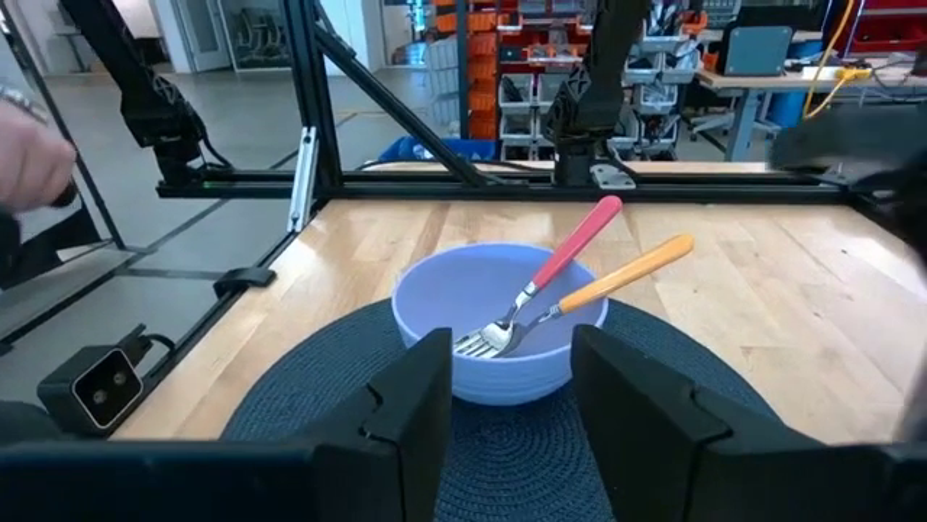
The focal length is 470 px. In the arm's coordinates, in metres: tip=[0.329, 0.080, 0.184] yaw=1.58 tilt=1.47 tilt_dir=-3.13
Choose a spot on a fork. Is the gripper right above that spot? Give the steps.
Fork: at (497, 331)
Spot straight below the gripper: below the image
Error right in the image ≈ 0.006 m
Error up in the image ≈ 0.210 m
Image right, in the arm's axes = (cos(yaw), sin(yaw)) = (cos(1.58), sin(1.58)) = (-0.009, 1.000)
Image up, in the arm's axes = (-sin(yaw), cos(yaw)) = (-1.000, -0.009)
Move = error right · image right + error up · image up = 0.006 · (-0.009, 1.000) + 0.210 · (-1.000, -0.009) = (-0.210, 0.004) m
Goal = tip + move = (0.329, 0.080) + (-0.210, 0.004) = (0.119, 0.084) m
Length of the move = √((-0.210)² + 0.004²) = 0.210 m
Lined up (within 0.02 m)? 0.210 ≥ 0.02, so no
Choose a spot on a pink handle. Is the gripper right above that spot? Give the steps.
Pink handle: at (606, 209)
Spot straight below the gripper: below the image
Error right in the image ≈ 0.093 m
Error up in the image ≈ 0.249 m
Image right, in the arm's axes = (cos(yaw), sin(yaw)) = (cos(1.58), sin(1.58)) = (-0.009, 1.000)
Image up, in the arm's axes = (-sin(yaw), cos(yaw)) = (-1.000, -0.009)
Move = error right · image right + error up · image up = 0.093 · (-0.009, 1.000) + 0.249 · (-1.000, -0.009) = (-0.250, 0.091) m
Goal = tip + move = (0.329, 0.080) + (-0.250, 0.091) = (0.079, 0.171) m
Length of the move = √((-0.250)² + 0.091²) = 0.266 m
Lined up (within 0.02 m)? 0.266 ≥ 0.02, so no
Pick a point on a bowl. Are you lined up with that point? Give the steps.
Bowl: at (455, 292)
Spot straight below the gripper: below the image
Error right in the image ≈ -0.026 m
Error up in the image ≈ 0.246 m
Image right, in the arm's axes = (cos(yaw), sin(yaw)) = (cos(1.58), sin(1.58)) = (-0.009, 1.000)
Image up, in the arm's axes = (-sin(yaw), cos(yaw)) = (-1.000, -0.009)
Move = error right · image right + error up · image up = -0.026 · (-0.009, 1.000) + 0.246 · (-1.000, -0.009) = (-0.246, -0.028) m
Goal = tip + move = (0.329, 0.080) + (-0.246, -0.028) = (0.083, 0.052) m
Length of the move = √((-0.246)² + (-0.028)²) = 0.248 m
Lined up (within 0.02 m)? 0.248 ≥ 0.02, so no
